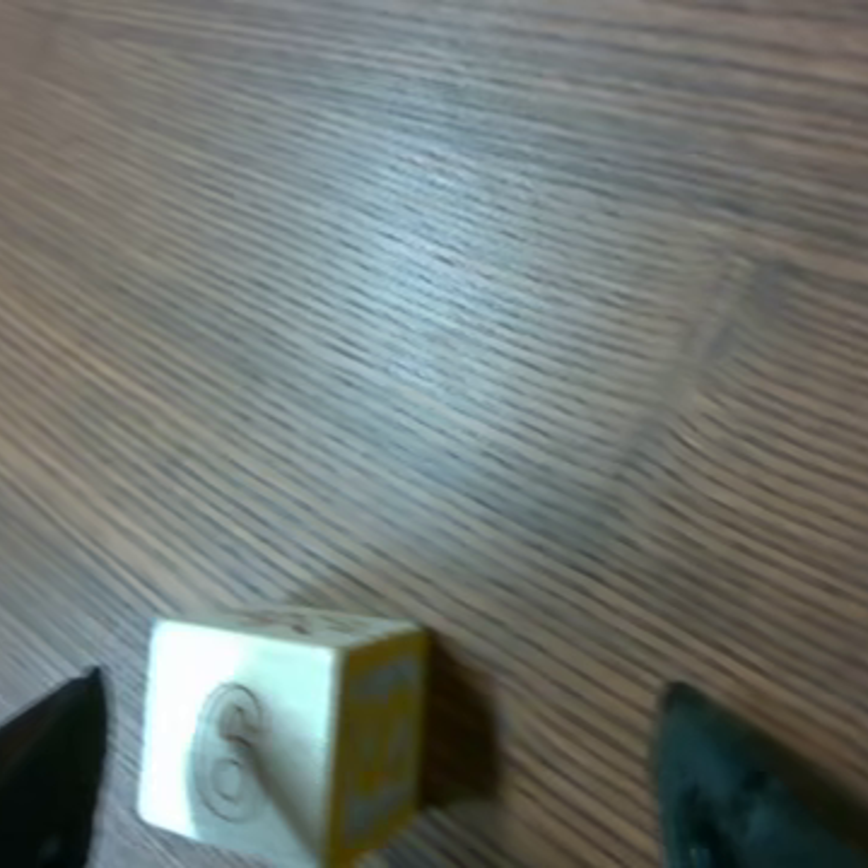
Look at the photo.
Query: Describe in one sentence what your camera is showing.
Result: A pale block with a curly design on one face and a yellow side sits on a brown wood-grain surface, with dark gripper fingertips at the lower edges.
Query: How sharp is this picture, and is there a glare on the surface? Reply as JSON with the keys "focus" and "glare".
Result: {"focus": "blurry", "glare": true}
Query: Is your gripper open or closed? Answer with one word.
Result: Open
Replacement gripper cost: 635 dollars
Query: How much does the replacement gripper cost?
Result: 635 dollars
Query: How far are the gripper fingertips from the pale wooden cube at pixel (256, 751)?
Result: 1.9 cm
